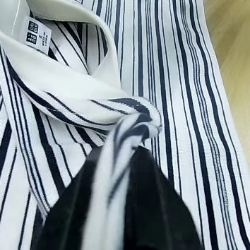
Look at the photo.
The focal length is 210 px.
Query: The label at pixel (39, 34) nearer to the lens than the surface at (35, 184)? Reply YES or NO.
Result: NO
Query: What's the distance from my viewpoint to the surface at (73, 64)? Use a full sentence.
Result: Along the camera's viewing axis, the surface at (73, 64) is 5.7 inches out.
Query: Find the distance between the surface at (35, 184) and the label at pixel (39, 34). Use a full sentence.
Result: From the surface at (35, 184) to the label at pixel (39, 34) it is 3.7 inches.
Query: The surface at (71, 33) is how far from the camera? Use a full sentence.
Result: The depth of the surface at (71, 33) is 6.4 inches.
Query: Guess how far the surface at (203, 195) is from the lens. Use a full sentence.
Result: The z-distance from the camera to the surface at (203, 195) is 4.8 inches.
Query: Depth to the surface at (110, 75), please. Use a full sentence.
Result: The image puts the surface at (110, 75) at a depth of 5.5 inches.
